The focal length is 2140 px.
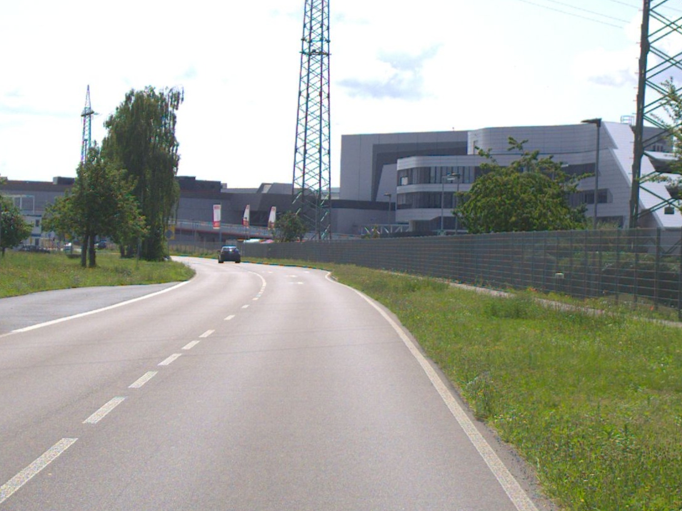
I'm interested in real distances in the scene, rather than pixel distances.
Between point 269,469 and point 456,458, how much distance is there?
171cm

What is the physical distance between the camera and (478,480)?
14.2 meters

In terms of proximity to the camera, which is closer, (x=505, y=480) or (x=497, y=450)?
(x=505, y=480)

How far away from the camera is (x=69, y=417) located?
18.7 metres

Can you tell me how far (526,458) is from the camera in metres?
15.8

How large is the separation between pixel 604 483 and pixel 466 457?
361cm

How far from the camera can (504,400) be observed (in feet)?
64.9

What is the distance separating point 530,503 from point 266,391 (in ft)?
31.4

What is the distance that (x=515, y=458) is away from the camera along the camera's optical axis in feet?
51.7

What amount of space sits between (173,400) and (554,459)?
251 inches

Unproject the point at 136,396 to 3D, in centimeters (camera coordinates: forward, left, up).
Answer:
(2123, 203, -140)

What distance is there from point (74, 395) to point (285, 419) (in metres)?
3.40

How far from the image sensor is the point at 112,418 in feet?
61.3

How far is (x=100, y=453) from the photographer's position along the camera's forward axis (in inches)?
614

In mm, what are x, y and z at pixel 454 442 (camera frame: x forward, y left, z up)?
(17075, -900, -1481)

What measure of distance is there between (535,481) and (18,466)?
3502mm

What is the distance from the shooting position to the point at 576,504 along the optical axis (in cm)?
1253

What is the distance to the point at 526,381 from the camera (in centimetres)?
2387

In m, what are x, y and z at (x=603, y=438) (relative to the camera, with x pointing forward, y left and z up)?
(16.73, -2.04, -1.41)
